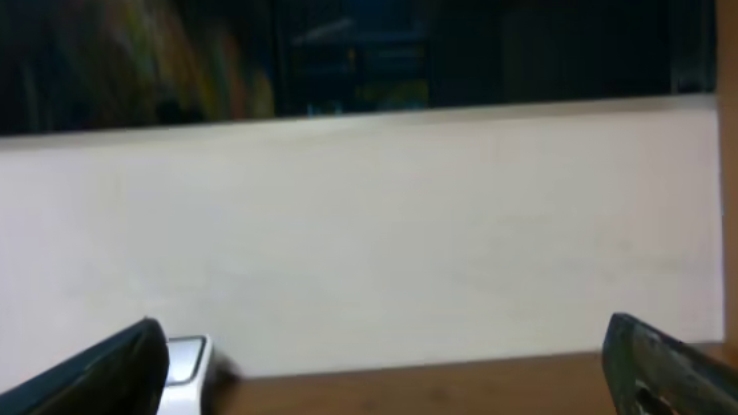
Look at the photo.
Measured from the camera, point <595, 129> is 61.7 cm away.
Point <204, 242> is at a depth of 63.1 cm.
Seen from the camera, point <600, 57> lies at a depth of 60.8 cm.
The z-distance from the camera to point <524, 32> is 60.5 cm.
